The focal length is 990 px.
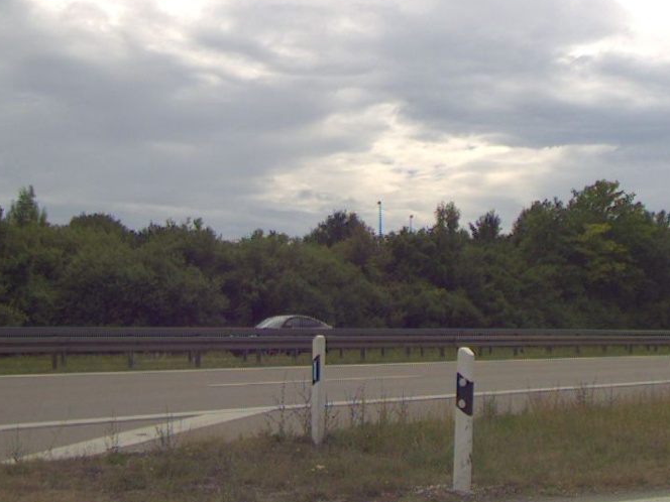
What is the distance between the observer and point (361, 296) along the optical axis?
57.6m

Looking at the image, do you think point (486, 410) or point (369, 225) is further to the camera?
point (369, 225)

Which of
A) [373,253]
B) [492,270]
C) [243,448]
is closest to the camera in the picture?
[243,448]

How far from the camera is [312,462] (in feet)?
27.4

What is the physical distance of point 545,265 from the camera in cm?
7460

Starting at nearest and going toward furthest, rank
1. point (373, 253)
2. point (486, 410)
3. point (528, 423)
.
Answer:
point (528, 423) → point (486, 410) → point (373, 253)

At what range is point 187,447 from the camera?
8896 millimetres

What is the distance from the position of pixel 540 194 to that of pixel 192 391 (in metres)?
66.9

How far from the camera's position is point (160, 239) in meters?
57.7

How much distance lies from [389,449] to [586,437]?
260 cm

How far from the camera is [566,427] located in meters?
11.3

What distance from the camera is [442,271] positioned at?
2639 inches

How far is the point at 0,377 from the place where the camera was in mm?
16222

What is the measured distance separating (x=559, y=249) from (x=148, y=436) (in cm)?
6967

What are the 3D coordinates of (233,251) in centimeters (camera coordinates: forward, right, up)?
(5473, -565, -1)

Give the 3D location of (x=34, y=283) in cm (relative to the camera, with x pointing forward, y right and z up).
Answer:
(4272, -1321, -139)

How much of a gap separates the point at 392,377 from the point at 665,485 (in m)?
10.9

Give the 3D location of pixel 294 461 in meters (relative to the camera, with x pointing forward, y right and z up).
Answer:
(8.37, -0.36, -1.72)

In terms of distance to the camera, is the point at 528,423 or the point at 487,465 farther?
the point at 528,423

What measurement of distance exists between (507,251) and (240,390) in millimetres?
59875

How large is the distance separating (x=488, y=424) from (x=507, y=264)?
2419 inches

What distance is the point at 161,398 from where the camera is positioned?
1329 centimetres

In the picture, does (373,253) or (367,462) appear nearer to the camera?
(367,462)
